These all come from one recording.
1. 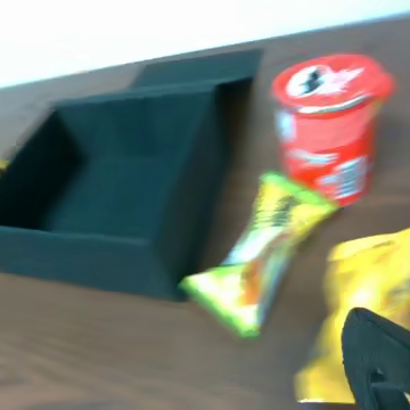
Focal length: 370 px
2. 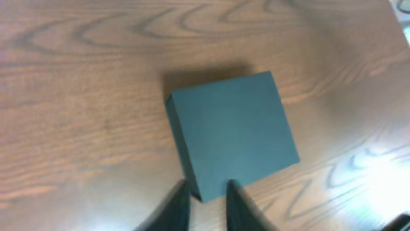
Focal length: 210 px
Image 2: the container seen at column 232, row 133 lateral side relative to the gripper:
right
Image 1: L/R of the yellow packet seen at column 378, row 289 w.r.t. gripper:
right
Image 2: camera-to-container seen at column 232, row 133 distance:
355 millimeters
